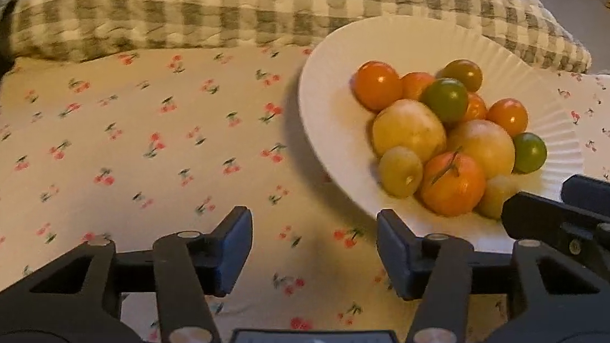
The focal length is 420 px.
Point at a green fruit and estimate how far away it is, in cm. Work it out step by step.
Position in the image: (444, 97)
Opposite edges: (432, 83), (464, 114)
Apparent size = sqrt((464 - 432)^2 + (114 - 83)^2) = 45 px
Physical size: about 3.0 cm
Depth = focal length * physical size / apparent size = 420 * 3.0 / 45 = 28.0 cm
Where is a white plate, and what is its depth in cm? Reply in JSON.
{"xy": [404, 41], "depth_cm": 32.2}
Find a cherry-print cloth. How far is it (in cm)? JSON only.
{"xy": [133, 149], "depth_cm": 25.9}
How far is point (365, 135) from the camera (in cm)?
27.0
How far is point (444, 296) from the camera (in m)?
0.074
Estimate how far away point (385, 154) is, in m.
0.235
